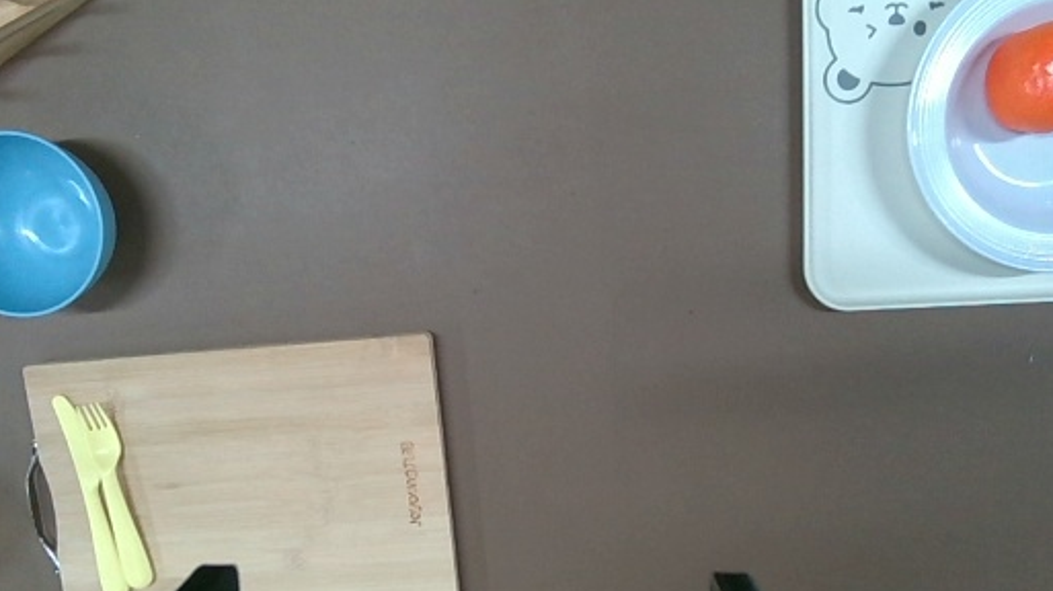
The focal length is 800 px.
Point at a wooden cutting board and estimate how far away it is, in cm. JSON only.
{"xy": [288, 462], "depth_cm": 63.3}
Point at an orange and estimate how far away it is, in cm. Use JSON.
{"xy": [1049, 76], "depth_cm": 52.5}
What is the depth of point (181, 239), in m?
0.623
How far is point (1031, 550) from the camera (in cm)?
62.9
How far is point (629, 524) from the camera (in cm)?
64.2
